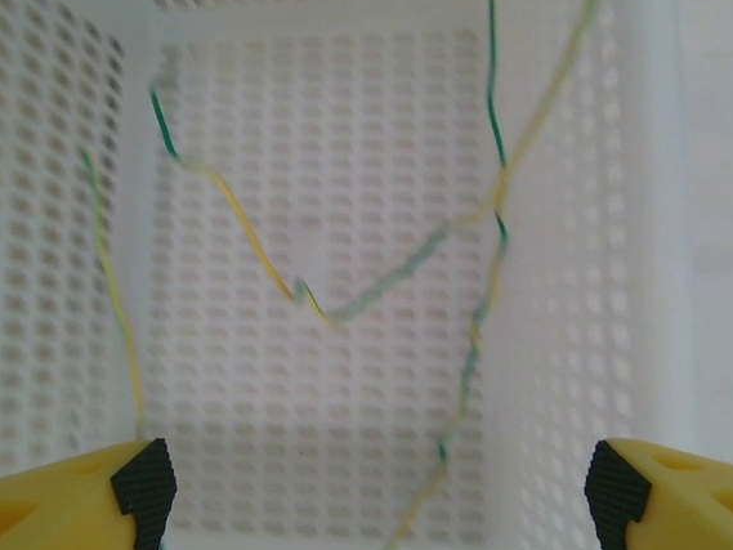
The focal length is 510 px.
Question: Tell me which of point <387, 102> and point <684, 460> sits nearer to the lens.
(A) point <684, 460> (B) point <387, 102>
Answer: A

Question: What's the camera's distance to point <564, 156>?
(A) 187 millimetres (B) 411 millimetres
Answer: A

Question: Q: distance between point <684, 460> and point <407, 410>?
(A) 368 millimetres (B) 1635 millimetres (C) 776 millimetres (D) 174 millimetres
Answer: D

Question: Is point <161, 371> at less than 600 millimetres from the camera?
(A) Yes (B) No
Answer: A

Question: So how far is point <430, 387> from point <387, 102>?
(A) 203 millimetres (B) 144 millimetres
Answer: B

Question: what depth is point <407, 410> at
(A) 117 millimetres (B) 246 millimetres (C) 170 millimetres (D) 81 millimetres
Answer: B

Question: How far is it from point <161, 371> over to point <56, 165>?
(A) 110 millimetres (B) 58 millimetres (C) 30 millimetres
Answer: A

